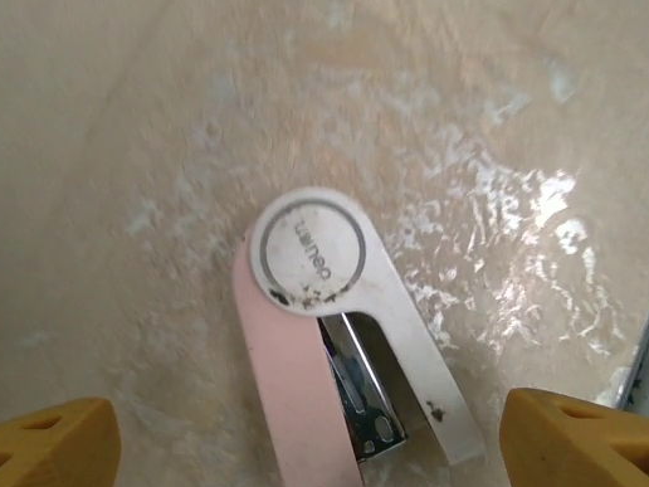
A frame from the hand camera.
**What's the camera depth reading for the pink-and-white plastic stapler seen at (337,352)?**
106 mm.

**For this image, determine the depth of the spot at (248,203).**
126 mm.

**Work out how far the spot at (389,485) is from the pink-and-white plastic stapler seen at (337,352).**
40 mm.

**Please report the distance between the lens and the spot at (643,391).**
122 mm.

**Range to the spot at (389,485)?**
121 mm.

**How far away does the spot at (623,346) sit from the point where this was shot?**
123 mm.

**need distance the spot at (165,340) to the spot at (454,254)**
76 mm.

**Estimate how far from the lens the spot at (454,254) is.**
125 mm.

